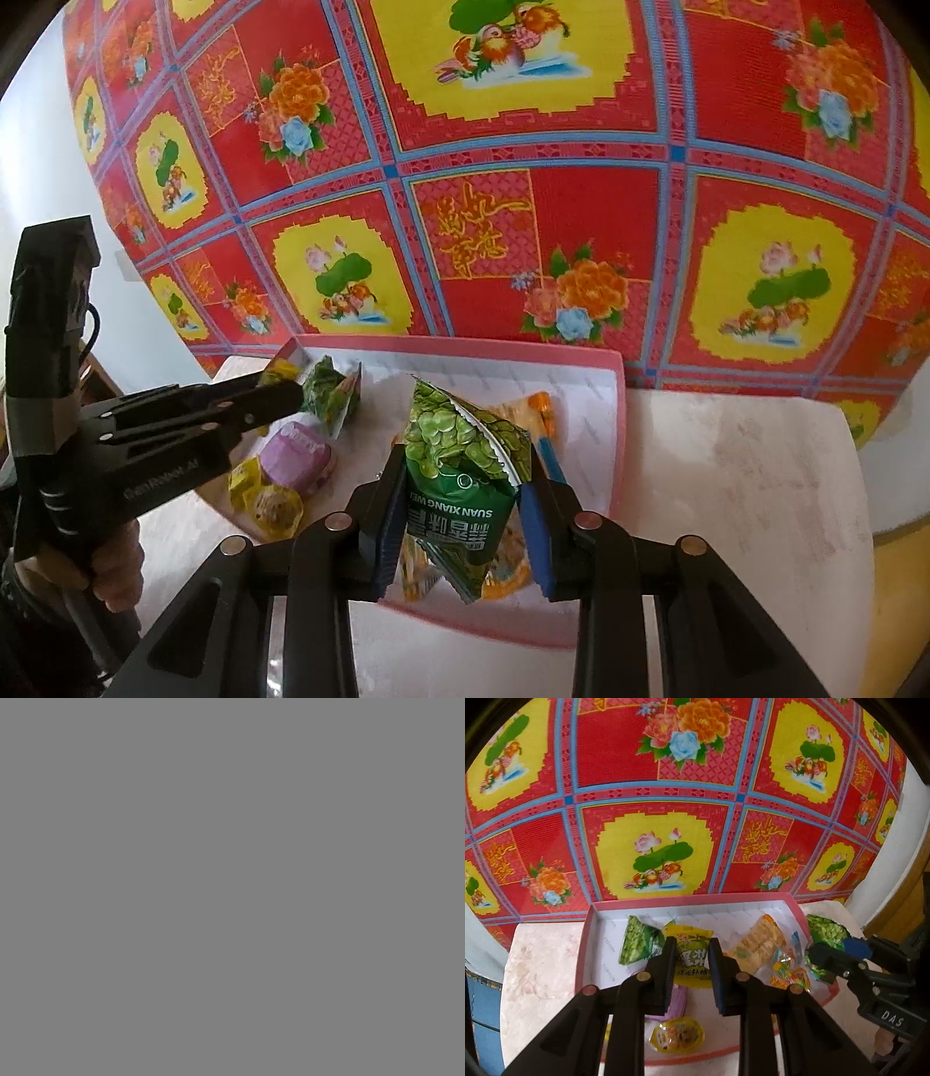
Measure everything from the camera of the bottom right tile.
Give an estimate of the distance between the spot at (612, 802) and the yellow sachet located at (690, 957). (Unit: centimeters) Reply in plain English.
Straight-line distance, the spot at (612, 802) to the yellow sachet located at (690, 957): 13.0 cm.
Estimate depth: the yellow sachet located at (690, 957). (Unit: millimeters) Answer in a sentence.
The distance between the lens and the yellow sachet located at (690, 957) is 109 mm.
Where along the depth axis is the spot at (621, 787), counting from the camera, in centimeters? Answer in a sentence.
The camera sees the spot at (621, 787) at a depth of 11.2 cm.
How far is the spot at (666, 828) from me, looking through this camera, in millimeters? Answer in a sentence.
The z-distance from the camera to the spot at (666, 828) is 149 mm.
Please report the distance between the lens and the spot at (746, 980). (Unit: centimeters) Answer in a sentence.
The camera is separated from the spot at (746, 980) by 7.5 cm.
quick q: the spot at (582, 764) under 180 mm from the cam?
Yes.
